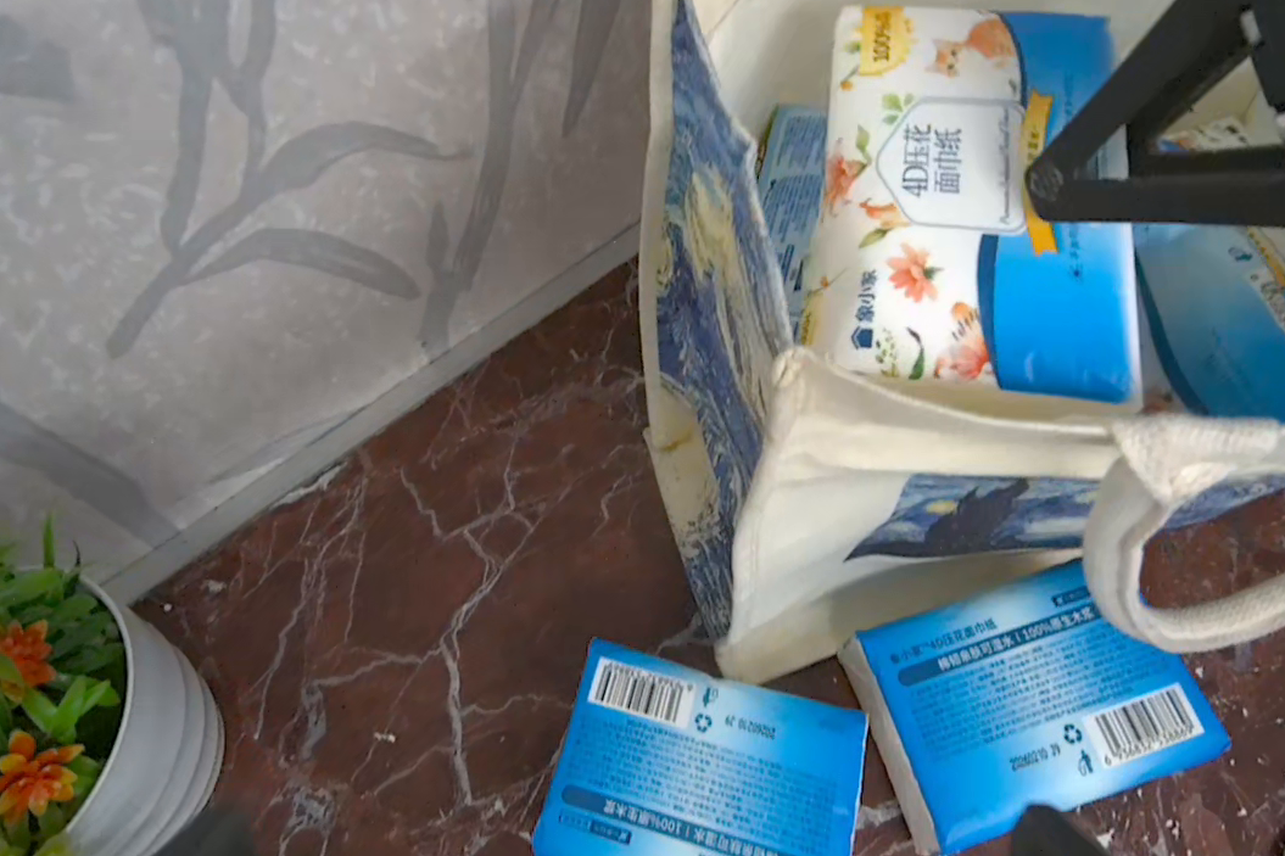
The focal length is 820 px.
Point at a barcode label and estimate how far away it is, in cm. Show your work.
Location: (1143, 725)
Opposite edges: (1101, 740), (1190, 709)
Apparent span = √((1190 − 1101)² + (740 − 709)²) = 94 px
Physical span ≈ 4.1 cm
Depth = focal length × physical span / apparent span = 820 × 4.1 / 94 = 35.8 cm
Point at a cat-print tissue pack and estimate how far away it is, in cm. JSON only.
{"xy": [955, 289], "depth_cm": 23.3}
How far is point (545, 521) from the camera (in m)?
0.492
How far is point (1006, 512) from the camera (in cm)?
32.2
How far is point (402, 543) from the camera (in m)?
0.491
